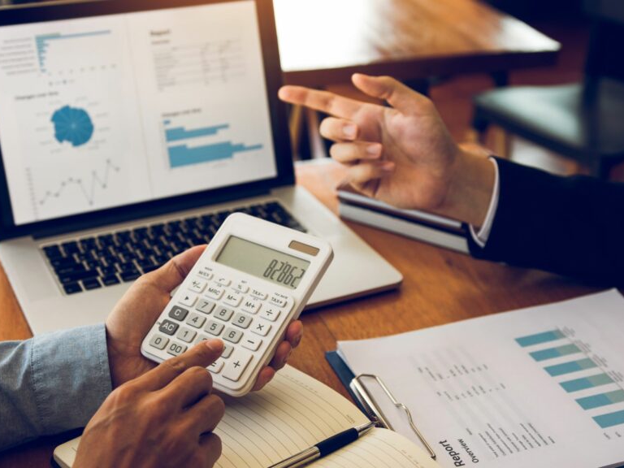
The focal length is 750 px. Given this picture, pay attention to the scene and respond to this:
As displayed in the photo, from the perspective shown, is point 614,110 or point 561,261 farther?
point 614,110

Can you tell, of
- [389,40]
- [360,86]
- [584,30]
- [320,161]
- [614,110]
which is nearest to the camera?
[360,86]

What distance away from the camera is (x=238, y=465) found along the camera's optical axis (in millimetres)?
606

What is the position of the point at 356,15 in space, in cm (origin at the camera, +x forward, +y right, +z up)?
(182, 11, 53)

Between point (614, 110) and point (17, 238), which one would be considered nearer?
point (17, 238)

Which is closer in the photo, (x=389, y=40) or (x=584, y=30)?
(x=389, y=40)

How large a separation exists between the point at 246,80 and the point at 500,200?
0.38 metres

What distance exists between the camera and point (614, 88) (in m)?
2.14

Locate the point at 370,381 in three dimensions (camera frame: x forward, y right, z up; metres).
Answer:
(0.73, 0.06, -0.14)

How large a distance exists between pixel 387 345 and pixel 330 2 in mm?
1345

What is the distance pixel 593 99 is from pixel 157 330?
1.71 meters

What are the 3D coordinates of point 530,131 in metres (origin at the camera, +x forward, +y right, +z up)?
(1.94, 0.56, 0.27)

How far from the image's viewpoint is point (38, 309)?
819 mm

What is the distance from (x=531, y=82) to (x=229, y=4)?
9.36ft

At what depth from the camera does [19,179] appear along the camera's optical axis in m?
0.92

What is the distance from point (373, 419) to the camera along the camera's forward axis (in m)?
0.67

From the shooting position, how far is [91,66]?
0.94 m

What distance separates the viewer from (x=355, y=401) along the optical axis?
71 cm

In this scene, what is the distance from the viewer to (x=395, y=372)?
744mm

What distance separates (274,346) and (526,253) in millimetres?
396

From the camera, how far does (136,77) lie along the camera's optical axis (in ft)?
3.18

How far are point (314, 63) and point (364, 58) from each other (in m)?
0.11

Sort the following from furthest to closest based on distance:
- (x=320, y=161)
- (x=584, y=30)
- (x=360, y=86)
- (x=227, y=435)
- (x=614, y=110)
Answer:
(x=584, y=30) → (x=614, y=110) → (x=320, y=161) → (x=360, y=86) → (x=227, y=435)
